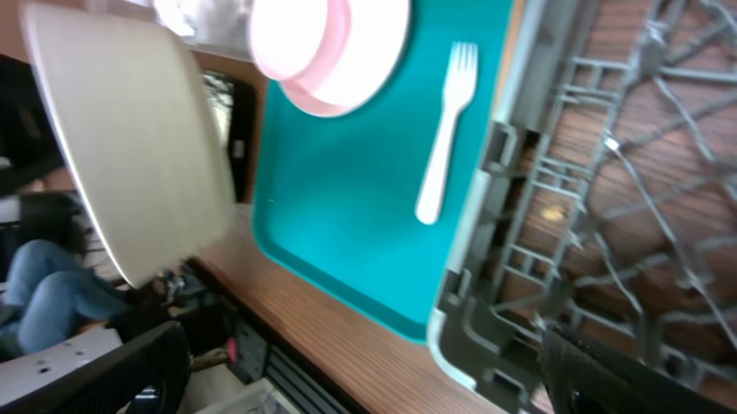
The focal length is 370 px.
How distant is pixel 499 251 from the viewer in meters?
0.295

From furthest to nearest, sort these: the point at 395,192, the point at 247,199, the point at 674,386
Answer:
the point at 247,199
the point at 395,192
the point at 674,386

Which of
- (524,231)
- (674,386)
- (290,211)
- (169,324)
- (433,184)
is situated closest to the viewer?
(674,386)

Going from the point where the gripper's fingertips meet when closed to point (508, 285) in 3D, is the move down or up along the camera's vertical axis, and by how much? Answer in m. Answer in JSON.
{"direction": "down", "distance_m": 0.032}

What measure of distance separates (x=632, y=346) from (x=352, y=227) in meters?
0.264

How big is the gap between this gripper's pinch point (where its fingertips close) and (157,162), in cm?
10.9

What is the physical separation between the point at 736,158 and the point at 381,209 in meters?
0.265

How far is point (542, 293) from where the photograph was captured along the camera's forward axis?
28.6cm

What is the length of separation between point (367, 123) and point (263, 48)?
0.487 feet

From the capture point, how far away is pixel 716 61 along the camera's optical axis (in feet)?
0.725

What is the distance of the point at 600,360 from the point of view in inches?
2.84

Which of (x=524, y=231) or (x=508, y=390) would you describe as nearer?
(x=508, y=390)

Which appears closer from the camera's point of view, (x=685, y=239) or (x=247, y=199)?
(x=685, y=239)

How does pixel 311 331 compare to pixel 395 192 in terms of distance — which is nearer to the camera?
pixel 395 192

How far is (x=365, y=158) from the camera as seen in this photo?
393mm

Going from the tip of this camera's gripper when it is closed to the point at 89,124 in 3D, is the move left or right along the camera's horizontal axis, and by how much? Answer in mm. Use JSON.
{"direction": "left", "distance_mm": 97}

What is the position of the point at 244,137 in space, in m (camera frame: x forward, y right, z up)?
(0.503, -0.163, 0.091)

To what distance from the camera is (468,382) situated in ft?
0.778

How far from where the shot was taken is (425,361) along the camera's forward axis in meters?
0.377

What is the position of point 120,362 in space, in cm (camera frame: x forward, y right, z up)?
(6.9, -4.6, -3.0)

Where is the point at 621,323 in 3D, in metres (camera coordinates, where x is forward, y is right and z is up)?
(0.257, 0.178, -0.083)

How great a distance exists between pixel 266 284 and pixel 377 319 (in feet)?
0.671

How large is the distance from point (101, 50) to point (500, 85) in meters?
0.267

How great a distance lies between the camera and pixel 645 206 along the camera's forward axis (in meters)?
0.249

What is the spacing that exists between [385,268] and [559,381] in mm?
307

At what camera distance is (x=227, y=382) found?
2.047 meters

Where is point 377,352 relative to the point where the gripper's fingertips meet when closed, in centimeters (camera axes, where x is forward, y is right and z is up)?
(31.9, 1.3, -12.9)
